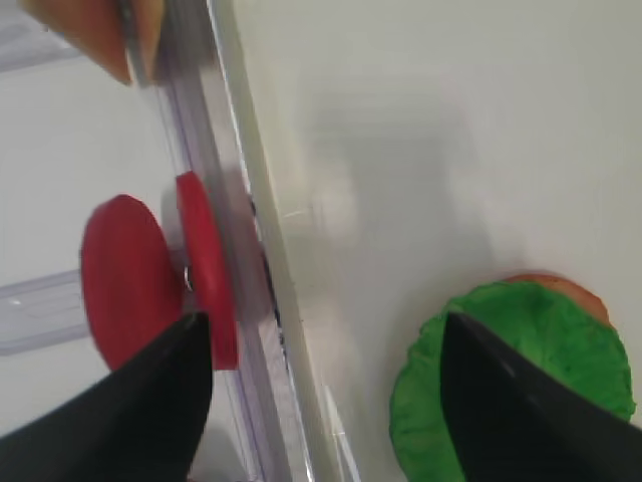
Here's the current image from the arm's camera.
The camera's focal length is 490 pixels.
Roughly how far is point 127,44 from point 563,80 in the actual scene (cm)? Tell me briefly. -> Estimated: 21.5 cm.
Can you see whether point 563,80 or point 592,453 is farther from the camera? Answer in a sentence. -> That's point 563,80.
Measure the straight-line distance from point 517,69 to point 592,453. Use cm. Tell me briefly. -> ~22.2 cm
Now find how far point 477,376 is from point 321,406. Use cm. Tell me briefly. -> Best guess: 17.2 cm.
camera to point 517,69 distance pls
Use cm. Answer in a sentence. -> It's 24.8 cm away.
